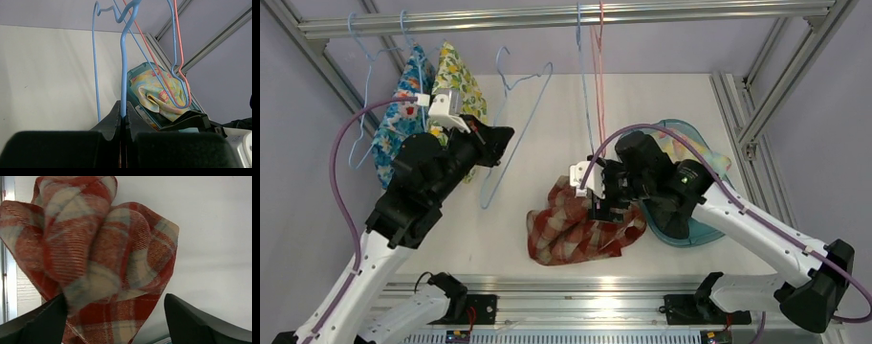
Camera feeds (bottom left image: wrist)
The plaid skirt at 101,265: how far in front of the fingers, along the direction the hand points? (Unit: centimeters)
2.2 centimeters
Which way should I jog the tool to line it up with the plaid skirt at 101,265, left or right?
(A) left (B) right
A
